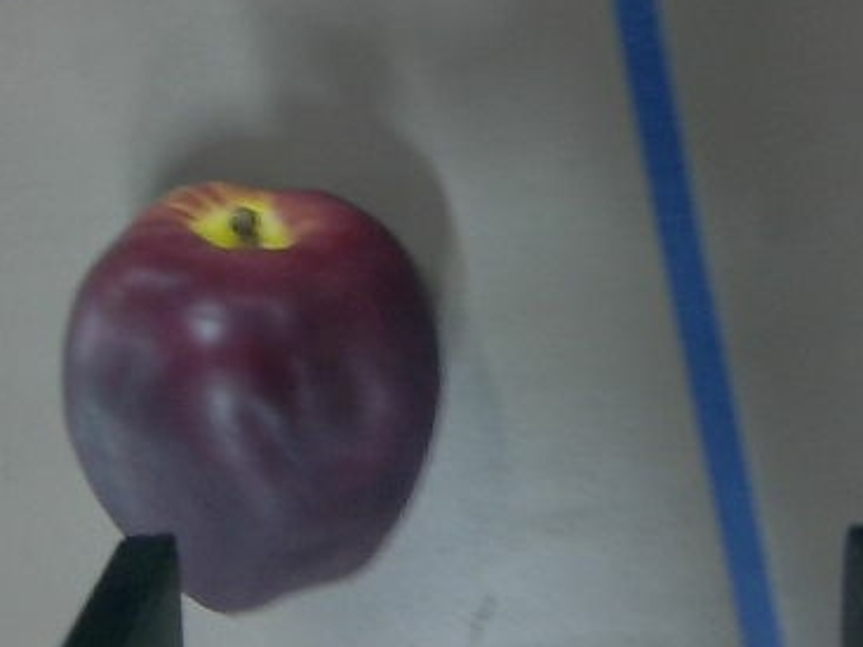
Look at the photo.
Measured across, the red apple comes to 7.8 cm.
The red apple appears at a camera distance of 20.7 cm.
